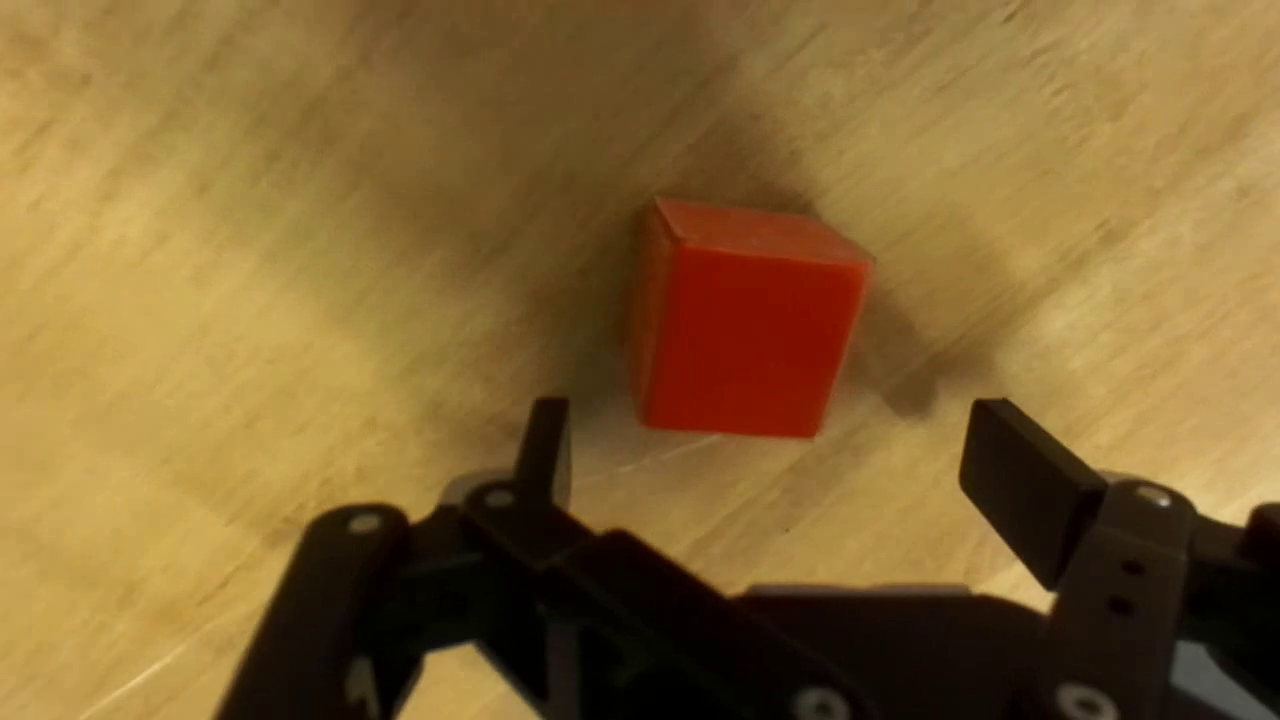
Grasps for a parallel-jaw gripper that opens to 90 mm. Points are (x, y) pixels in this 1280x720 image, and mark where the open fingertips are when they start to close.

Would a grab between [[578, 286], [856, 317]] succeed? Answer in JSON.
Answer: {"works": true}

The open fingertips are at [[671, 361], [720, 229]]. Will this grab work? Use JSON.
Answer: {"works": false, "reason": "too_narrow"}

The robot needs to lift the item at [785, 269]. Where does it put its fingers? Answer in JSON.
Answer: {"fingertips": [[568, 297], [864, 320]]}

